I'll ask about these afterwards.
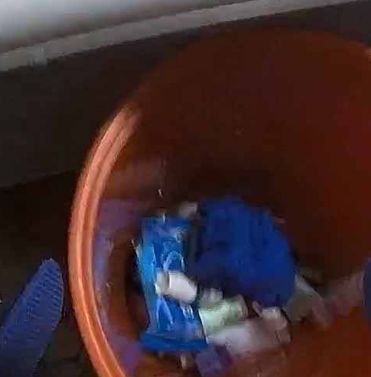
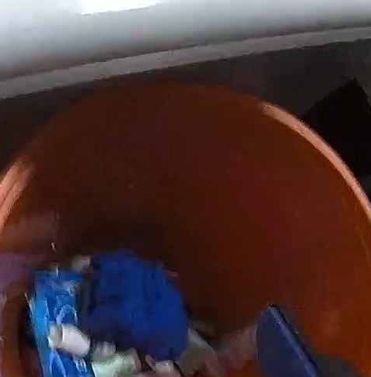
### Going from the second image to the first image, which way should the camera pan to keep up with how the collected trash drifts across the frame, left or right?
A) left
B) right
B) right

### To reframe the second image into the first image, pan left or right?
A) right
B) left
B) left

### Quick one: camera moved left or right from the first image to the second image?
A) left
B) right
B) right

